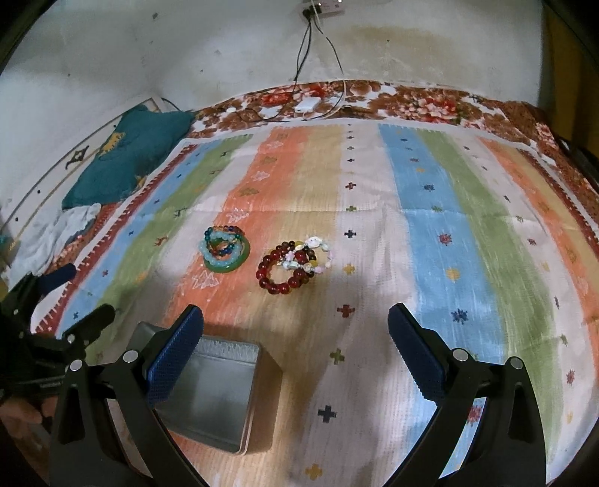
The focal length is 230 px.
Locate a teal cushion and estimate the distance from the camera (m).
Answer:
(127, 165), 0.575 m

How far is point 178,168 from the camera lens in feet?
2.000

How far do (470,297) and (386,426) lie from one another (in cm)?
17.6

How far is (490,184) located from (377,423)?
0.480m

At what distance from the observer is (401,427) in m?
0.141

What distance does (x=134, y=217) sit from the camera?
1.540ft

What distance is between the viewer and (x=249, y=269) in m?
0.303

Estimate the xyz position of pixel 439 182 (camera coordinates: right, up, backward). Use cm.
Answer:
(26.5, 11.9, -36.3)

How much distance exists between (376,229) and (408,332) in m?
0.240

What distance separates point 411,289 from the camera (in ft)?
0.784

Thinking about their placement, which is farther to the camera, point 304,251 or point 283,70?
point 283,70

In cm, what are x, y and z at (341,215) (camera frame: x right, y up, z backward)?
(6.6, 4.6, -34.4)

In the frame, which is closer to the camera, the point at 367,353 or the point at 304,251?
the point at 367,353

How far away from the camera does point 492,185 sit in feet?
1.121

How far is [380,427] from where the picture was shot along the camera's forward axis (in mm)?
145

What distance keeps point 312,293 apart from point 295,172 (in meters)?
0.282

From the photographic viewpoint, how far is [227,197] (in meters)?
0.431

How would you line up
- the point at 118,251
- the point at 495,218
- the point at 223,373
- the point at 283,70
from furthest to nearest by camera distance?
the point at 283,70 → the point at 118,251 → the point at 495,218 → the point at 223,373
